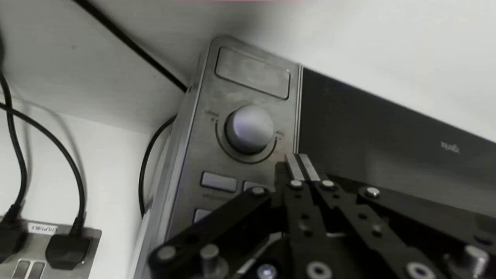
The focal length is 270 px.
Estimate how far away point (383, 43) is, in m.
0.205
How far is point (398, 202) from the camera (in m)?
0.113
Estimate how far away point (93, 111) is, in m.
0.395
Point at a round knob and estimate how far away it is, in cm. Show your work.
Position in the image: (250, 128)
Endpoints: (230, 146), (268, 113)
Span in pixels = √((268 - 230)² + (146 - 113)²) = 50 px
Physical span ≈ 3.3 cm
Distance from the camera = focal length · physical span / span in pixels = 270 · 3.3 / 50 = 17.8 cm
